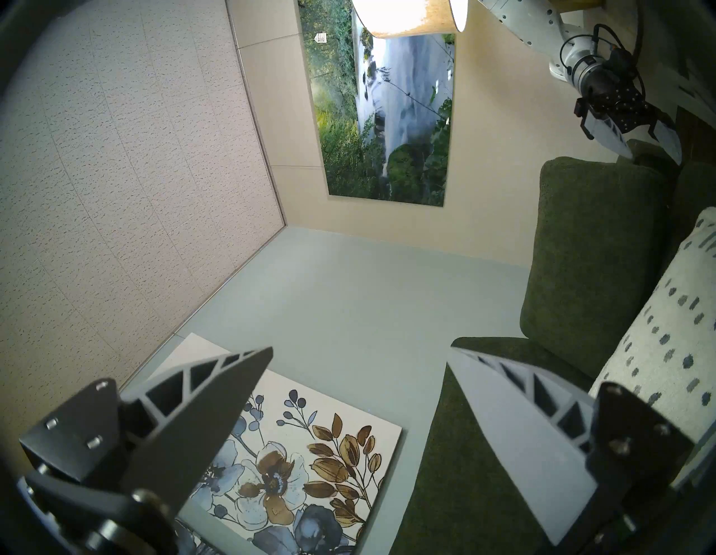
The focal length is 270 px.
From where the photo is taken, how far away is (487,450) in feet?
1.989

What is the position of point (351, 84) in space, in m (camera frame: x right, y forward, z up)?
(-0.028, 1.381, 1.061)

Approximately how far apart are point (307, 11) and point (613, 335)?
6.135 feet

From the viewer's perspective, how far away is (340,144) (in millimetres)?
1650

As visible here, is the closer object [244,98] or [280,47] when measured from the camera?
[280,47]

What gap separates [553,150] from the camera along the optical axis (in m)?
1.197

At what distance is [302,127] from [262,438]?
1.751 metres

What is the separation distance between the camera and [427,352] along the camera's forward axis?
1298mm

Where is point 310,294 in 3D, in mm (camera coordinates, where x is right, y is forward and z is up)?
(-288, 1666, -98)

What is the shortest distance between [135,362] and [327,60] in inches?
77.90

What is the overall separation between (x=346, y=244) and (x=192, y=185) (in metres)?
1.080

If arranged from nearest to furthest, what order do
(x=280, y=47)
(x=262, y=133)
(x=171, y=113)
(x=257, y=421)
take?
(x=257, y=421) < (x=171, y=113) < (x=280, y=47) < (x=262, y=133)

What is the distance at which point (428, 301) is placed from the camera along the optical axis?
1.535 m

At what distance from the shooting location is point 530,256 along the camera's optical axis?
1592 mm

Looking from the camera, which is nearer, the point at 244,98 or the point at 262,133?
the point at 244,98

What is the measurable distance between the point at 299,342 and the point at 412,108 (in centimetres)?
136.1

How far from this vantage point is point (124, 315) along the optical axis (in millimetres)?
1265

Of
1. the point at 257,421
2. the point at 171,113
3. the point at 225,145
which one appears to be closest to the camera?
the point at 257,421

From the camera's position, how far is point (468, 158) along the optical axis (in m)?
1.410

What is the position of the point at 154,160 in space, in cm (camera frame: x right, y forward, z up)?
(-106.1, 125.9, 61.8)

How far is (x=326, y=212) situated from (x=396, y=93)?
968mm

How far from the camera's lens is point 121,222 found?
3.856ft

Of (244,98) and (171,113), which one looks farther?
(244,98)
